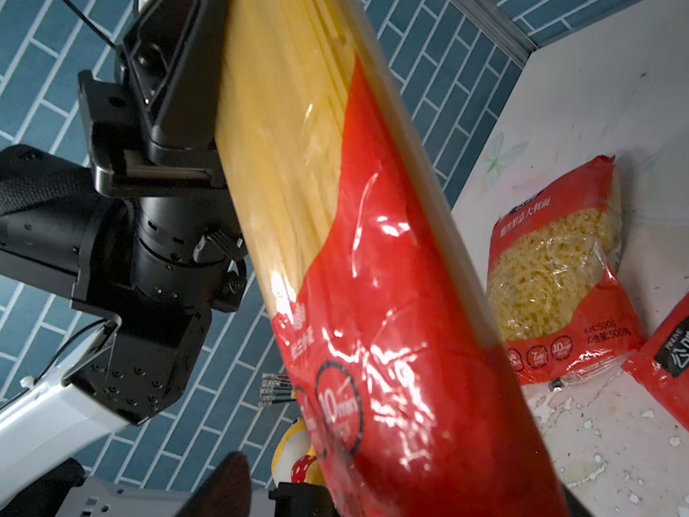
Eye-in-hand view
Operator: Camera-to-bag at 378,307 range?
Robot: Approx. 7.3 cm
Operator: Depth estimate for the spot at 641,193, please.
Robot: Approx. 35.2 cm
Operator: I'd like to know the distance between the spot at 449,341 and the bag at 378,307.
Robot: Approx. 1.5 cm
